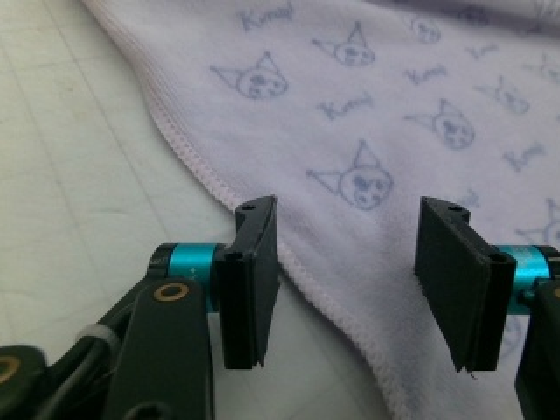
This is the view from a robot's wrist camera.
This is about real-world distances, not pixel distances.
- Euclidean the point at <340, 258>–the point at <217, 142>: 5.1 centimeters
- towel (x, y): <361, 147>
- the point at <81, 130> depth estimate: 12.8 centimeters
